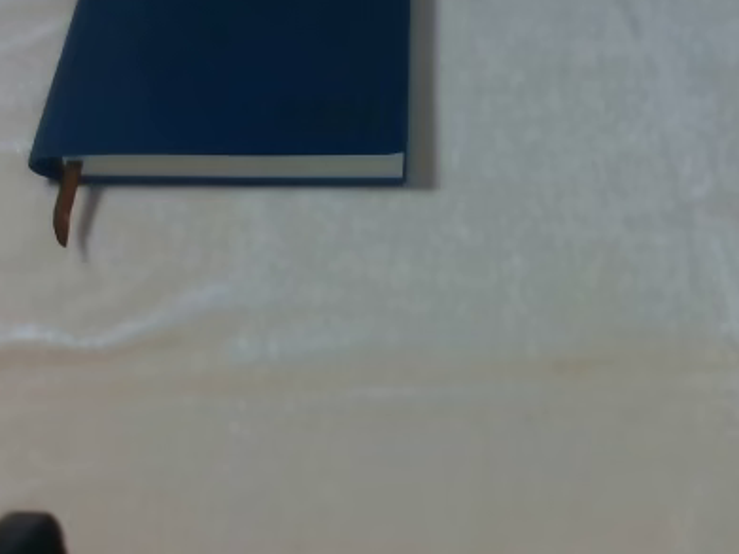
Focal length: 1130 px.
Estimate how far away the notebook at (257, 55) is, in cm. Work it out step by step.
Actual size ≈ 15.6 cm
Endpoints: (62, 57), (410, 54)
Apparent size = √((410 - 62)² + (57 - 54)²) = 348 px
Distance from the camera = focal length · actual size / apparent size = 1130 · 15.6 / 348 = 50.7 cm
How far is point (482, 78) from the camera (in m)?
0.54
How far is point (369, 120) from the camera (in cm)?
49.1
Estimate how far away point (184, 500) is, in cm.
40.0
